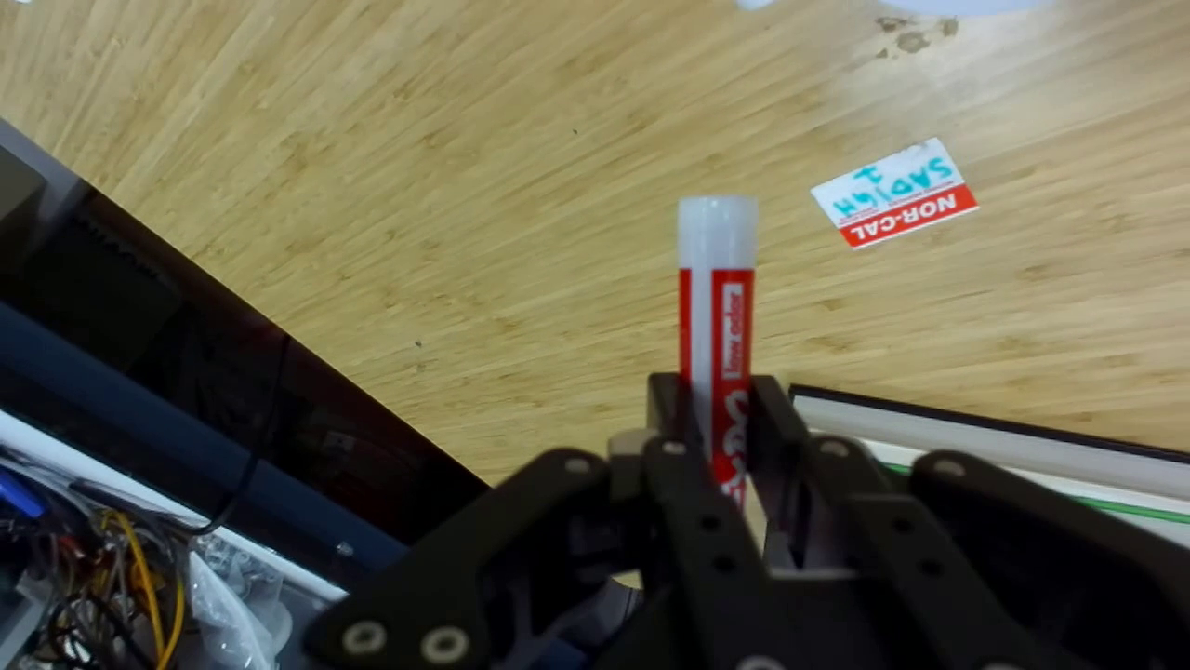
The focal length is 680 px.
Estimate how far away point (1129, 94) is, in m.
0.215
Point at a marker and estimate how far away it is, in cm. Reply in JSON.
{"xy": [717, 217], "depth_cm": 15.0}
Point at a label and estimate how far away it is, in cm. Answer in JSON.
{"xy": [906, 192], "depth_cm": 26.9}
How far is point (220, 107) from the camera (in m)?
0.355
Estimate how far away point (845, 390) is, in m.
0.381
